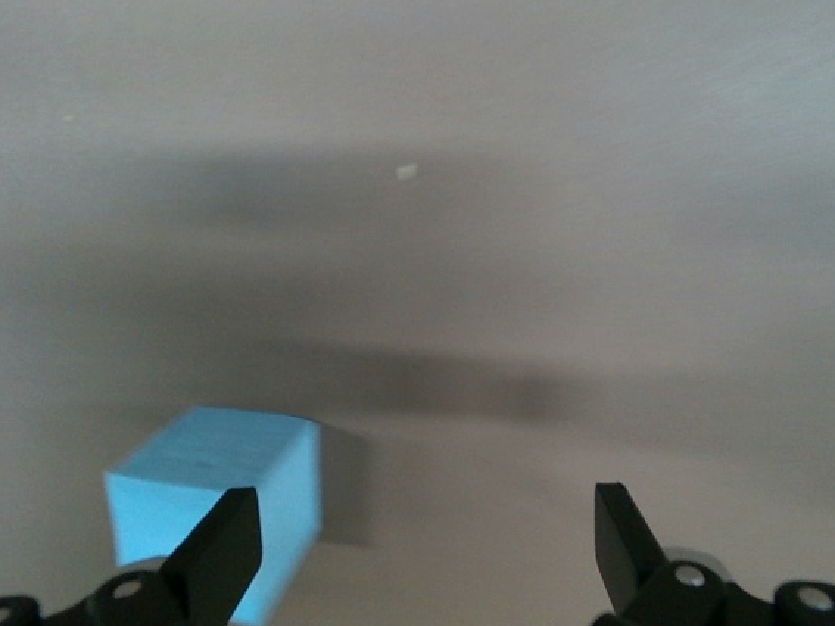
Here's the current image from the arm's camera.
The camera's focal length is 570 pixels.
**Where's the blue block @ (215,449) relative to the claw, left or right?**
Left

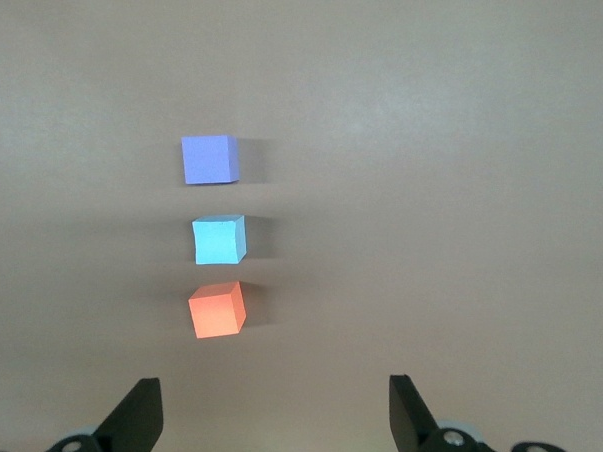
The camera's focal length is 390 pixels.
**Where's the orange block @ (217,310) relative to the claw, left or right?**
Left

